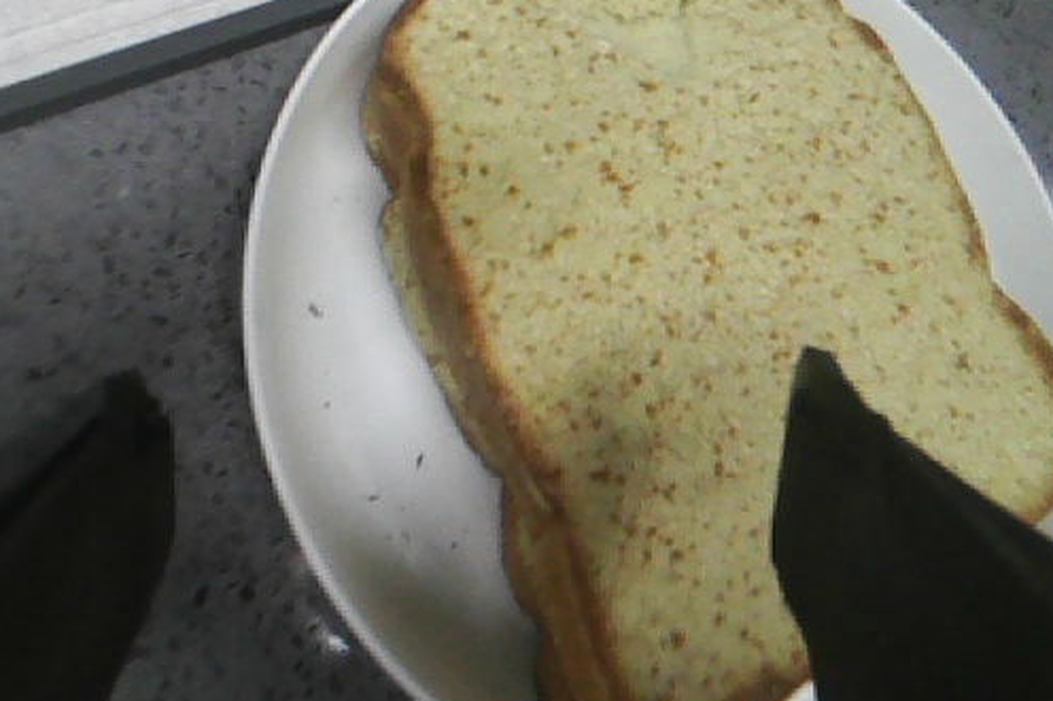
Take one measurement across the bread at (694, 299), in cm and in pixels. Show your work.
Physical size ≈ 11.0 cm
Edge pixels: (463, 430), (946, 158)
Apparent size = √((946 − 463)² + (430 − 158)²) = 554 px
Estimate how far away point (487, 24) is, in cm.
18.6
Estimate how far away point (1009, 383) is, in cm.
20.0
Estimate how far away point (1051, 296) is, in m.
0.236
